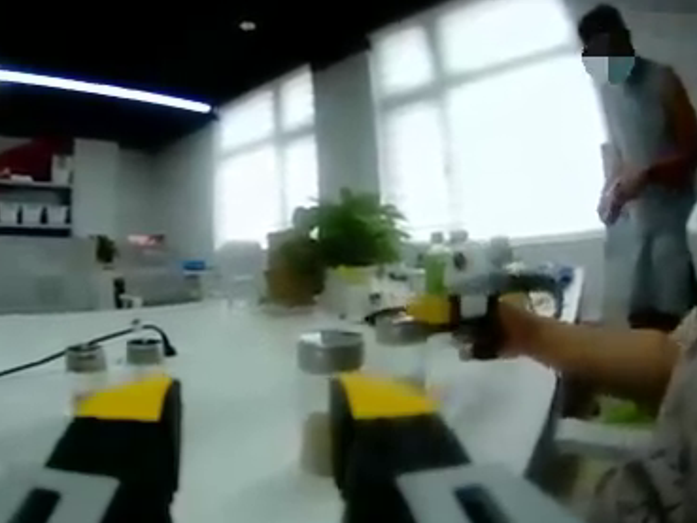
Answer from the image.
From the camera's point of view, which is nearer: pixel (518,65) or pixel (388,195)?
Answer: pixel (518,65)
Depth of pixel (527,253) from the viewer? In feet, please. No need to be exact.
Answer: 8ft
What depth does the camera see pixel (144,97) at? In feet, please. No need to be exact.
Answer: 11ft
